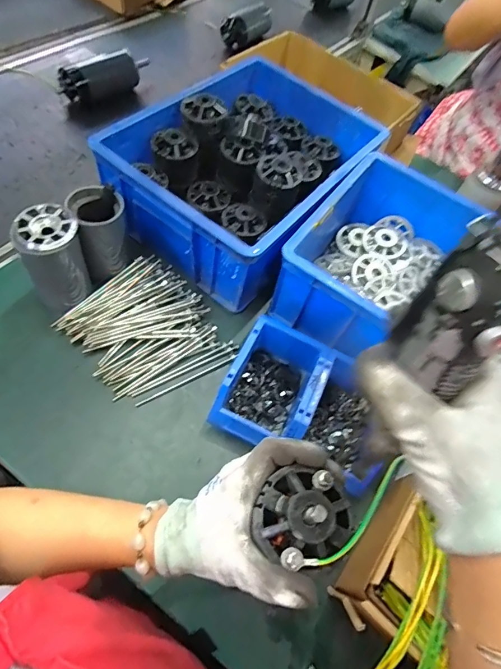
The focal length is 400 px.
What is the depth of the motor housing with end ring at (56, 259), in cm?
54.8
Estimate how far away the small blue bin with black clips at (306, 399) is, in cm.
52.9
